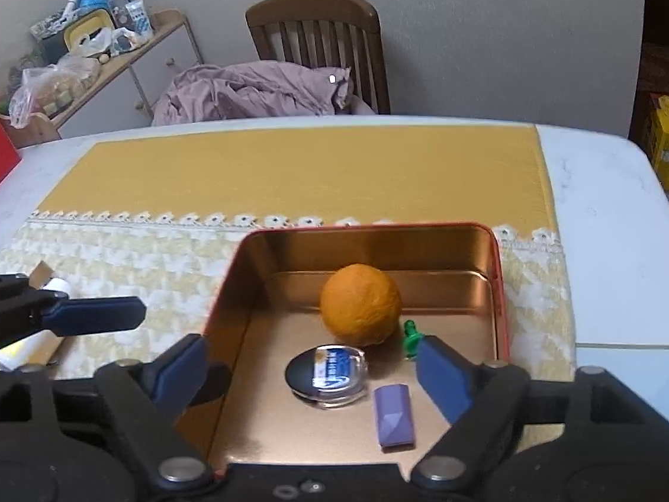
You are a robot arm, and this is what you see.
grip width for the orange at (x=360, y=304) = 2.0 inches
closer: the yellow cloth at (x=486, y=173) or the orange at (x=360, y=304) = the orange
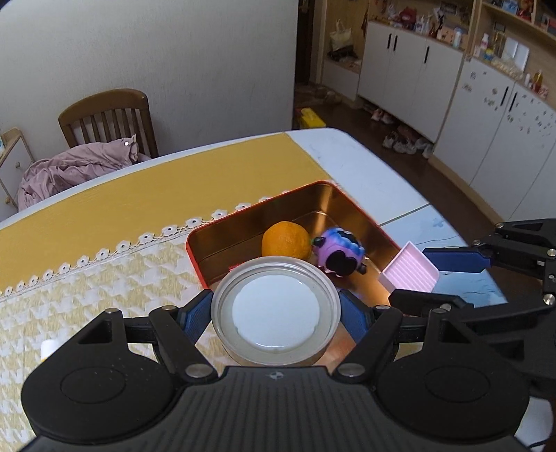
grip width for the purple-and-blue sheep toy at (x=340, y=253) = 2.0 inches
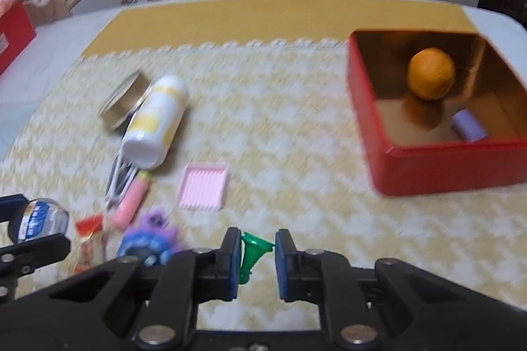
grip width for the white bottle at (x=150, y=132) = 1.7 inches
